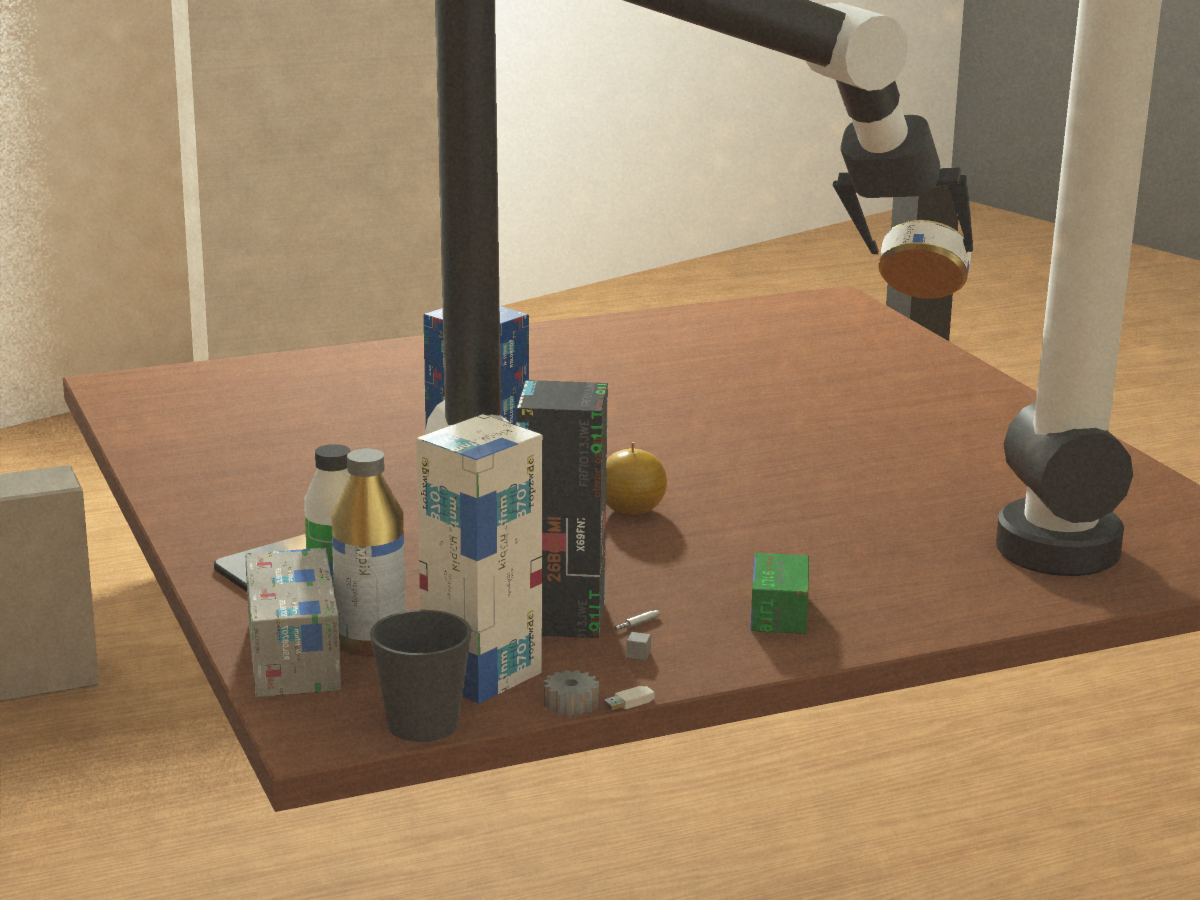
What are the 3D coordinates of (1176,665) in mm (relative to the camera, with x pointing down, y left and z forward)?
(329, -880, 3221)

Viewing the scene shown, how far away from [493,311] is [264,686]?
0.368 meters

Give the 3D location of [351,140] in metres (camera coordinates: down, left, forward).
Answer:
(-0.476, 0.382, 3.245)

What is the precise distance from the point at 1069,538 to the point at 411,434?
71.0cm

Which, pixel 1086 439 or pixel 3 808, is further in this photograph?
pixel 3 808

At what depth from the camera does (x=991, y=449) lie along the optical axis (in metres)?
2.217

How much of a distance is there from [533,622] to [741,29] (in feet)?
1.697

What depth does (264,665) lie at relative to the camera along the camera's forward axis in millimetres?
1682

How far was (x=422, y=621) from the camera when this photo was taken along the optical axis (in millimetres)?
1658

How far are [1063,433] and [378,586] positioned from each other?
0.633m

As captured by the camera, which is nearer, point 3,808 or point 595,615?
point 595,615

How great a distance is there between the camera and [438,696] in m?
1.610

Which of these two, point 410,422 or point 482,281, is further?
point 410,422

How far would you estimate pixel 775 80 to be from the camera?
5242 mm

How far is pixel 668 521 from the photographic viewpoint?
6.661 feet

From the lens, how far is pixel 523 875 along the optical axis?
2.662m

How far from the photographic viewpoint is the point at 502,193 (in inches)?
187.36
